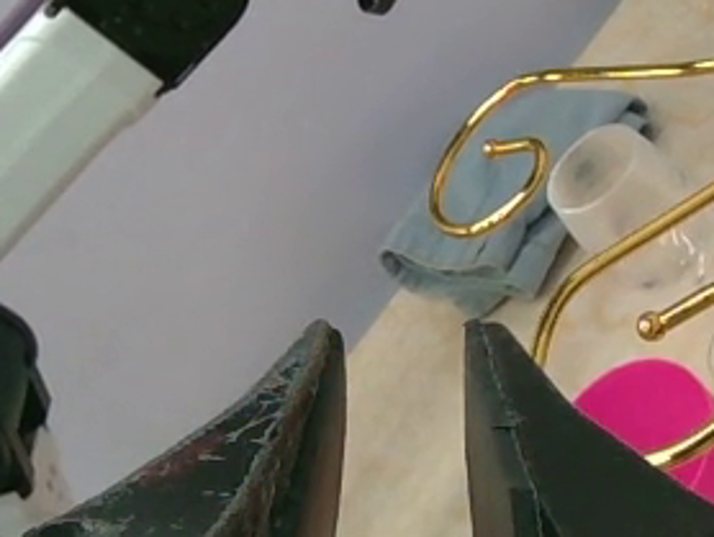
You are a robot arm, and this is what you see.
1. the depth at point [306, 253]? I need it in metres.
Roughly 0.972 m.
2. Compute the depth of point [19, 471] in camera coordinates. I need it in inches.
Roughly 19.9 in.
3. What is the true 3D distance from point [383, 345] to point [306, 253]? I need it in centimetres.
Roughly 13.2 cm.
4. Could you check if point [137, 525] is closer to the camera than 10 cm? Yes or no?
Yes.
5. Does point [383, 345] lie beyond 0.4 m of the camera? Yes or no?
Yes.
